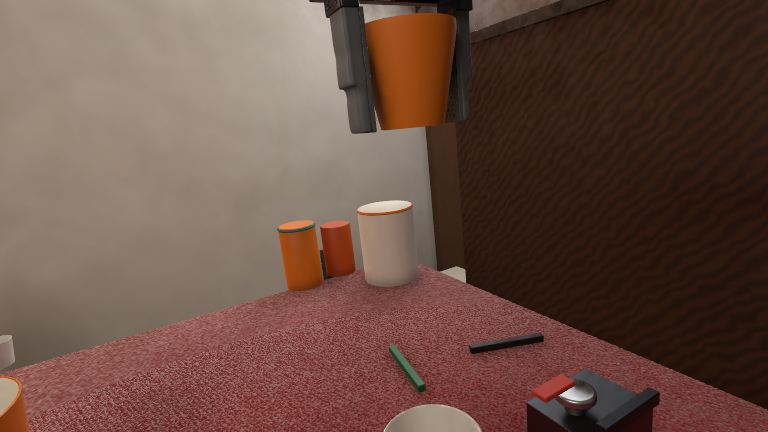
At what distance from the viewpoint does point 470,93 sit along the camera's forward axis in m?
1.571

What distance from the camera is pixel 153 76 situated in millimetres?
1741

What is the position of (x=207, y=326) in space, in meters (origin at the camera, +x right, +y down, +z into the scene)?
(-0.452, 0.283, 1.062)

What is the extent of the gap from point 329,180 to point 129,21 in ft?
3.552

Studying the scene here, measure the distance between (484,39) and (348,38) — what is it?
1.351 meters

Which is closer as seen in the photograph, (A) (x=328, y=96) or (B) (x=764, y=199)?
(B) (x=764, y=199)

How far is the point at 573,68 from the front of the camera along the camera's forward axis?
3.892 ft

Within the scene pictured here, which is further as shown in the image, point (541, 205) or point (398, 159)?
point (398, 159)

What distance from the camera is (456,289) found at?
1.120 m

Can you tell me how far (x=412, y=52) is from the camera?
0.250 meters

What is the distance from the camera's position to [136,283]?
5.960 feet

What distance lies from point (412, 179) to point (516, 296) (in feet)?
3.515

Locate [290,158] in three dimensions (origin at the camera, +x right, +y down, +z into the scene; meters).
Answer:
(-0.468, -0.288, 2.074)

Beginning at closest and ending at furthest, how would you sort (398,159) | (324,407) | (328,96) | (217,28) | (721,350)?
(324,407), (721,350), (217,28), (328,96), (398,159)

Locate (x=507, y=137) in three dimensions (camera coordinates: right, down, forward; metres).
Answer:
(0.433, -0.275, 1.454)

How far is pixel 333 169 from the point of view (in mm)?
2195

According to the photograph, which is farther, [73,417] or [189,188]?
[189,188]

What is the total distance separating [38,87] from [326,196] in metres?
1.242

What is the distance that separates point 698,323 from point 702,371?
12.7 cm

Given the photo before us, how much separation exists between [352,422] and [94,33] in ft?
5.865

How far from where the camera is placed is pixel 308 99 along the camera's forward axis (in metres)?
2.077

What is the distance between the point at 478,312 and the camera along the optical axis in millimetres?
977

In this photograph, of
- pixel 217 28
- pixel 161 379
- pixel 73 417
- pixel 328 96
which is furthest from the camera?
pixel 328 96
